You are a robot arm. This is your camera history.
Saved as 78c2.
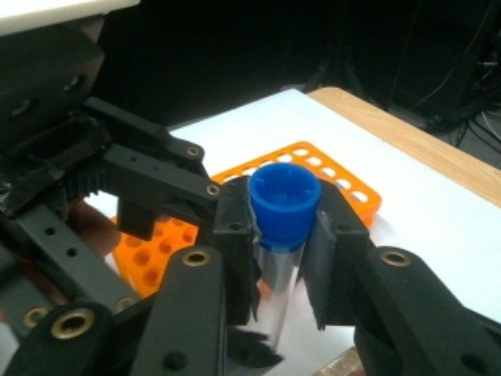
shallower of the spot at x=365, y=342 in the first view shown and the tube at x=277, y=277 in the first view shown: spot at x=365, y=342 in the first view shown
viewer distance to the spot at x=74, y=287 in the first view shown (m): 0.097
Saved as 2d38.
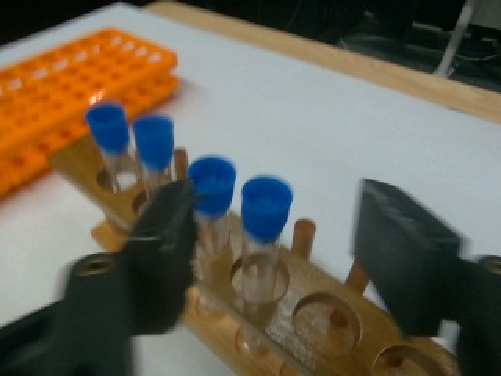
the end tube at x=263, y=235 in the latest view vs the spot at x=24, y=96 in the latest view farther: spot at x=24, y=96 in the latest view
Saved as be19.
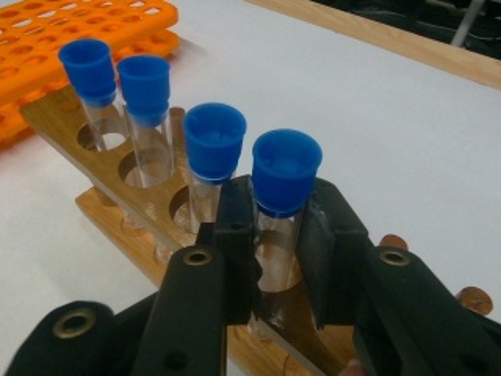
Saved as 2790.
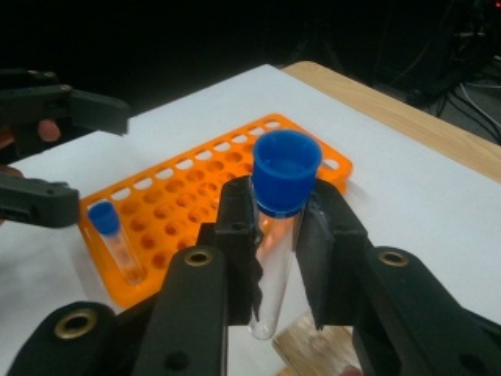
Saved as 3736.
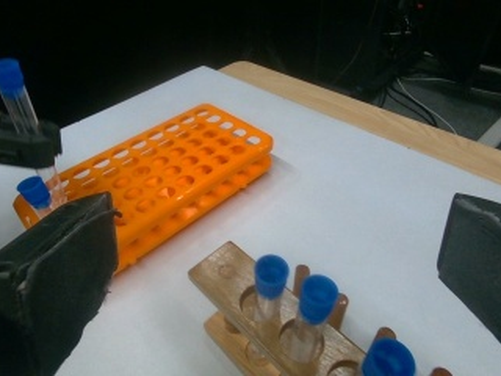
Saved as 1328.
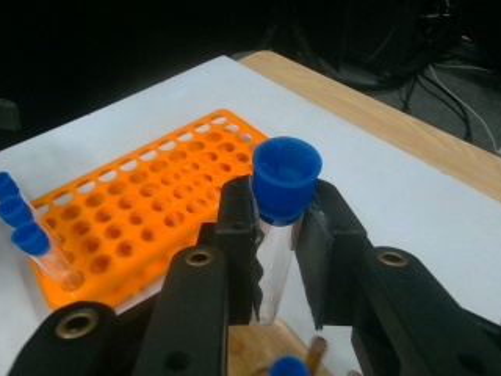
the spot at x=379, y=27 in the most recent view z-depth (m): 1.386
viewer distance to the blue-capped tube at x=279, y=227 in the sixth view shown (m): 0.082
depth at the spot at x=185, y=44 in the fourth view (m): 1.224
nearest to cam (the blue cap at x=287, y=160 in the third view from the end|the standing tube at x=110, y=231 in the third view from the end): blue cap
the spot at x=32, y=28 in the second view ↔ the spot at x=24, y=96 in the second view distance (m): 1.036
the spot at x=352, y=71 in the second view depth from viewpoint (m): 0.447
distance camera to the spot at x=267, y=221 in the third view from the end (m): 0.078
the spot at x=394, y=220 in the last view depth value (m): 0.340
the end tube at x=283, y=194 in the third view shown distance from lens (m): 0.068
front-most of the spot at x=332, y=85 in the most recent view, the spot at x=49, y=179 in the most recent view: spot at x=49, y=179 in the most recent view
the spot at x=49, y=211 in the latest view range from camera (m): 0.300
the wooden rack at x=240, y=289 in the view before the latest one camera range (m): 0.196
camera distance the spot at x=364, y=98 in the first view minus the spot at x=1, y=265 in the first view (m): 1.435
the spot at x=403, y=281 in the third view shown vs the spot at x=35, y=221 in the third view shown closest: spot at x=403, y=281 in the third view shown
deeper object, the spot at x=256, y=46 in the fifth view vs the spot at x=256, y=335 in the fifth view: spot at x=256, y=46 in the fifth view
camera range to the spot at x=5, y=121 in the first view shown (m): 0.106
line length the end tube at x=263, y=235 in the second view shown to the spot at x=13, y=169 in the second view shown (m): 0.251
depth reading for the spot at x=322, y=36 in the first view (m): 1.507
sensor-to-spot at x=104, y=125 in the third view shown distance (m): 0.129
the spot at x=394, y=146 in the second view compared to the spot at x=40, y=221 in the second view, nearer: spot at x=40, y=221 in the second view
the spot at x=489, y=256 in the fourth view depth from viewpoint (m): 0.307
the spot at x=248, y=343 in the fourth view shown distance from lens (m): 0.260
